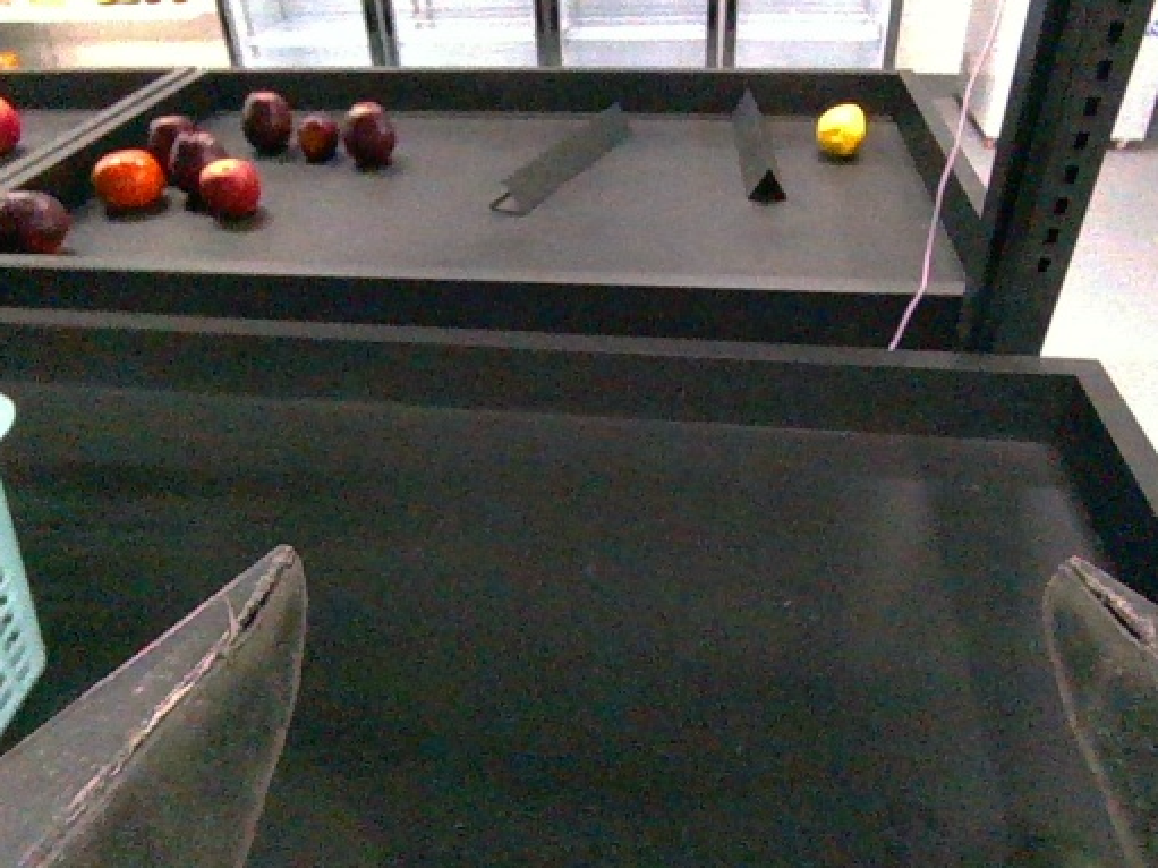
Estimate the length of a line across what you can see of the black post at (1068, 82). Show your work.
True size ≈ 7.4 cm
Edges: (1018, 66), (1119, 100)
Apparent size = sqrt((1119 - 1018)^2 + (100 - 66)^2) = 107 px
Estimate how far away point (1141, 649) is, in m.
0.084
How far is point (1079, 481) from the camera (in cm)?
70.1
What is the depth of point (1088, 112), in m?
0.650
